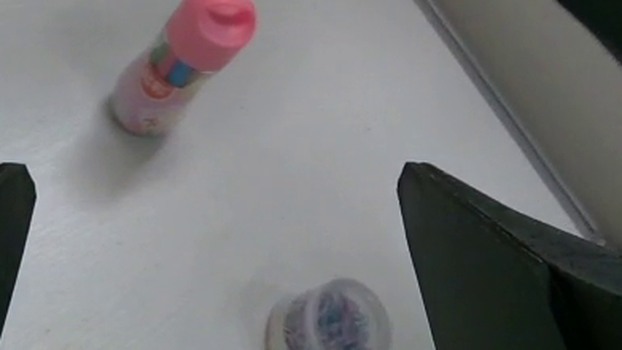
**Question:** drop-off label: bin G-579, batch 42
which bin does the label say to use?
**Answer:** G-579

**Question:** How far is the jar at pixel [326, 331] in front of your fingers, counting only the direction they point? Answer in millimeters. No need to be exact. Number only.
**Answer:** 44

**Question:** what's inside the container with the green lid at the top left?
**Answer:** its lid is pink, not green

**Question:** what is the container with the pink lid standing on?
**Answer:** a white surface

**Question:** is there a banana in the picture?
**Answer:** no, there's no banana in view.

